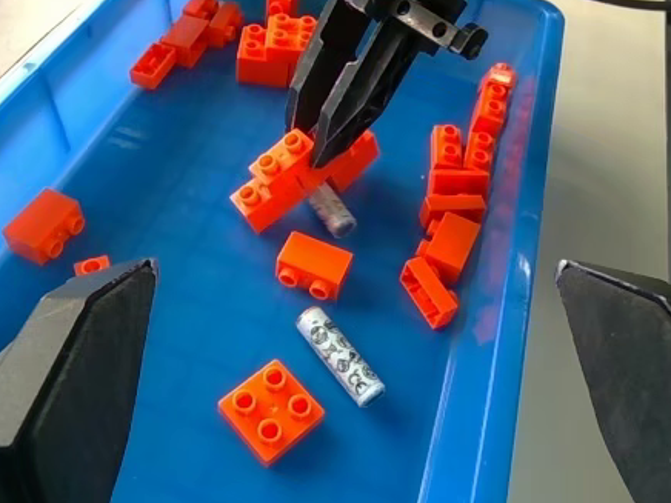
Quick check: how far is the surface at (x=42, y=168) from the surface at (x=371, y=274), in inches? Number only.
6.3
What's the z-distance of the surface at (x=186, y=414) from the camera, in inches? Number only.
9.1
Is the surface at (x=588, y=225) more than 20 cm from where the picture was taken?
yes
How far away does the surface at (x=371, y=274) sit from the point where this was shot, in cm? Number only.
28.0
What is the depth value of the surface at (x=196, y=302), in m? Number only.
0.261
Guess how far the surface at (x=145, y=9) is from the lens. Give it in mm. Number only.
322
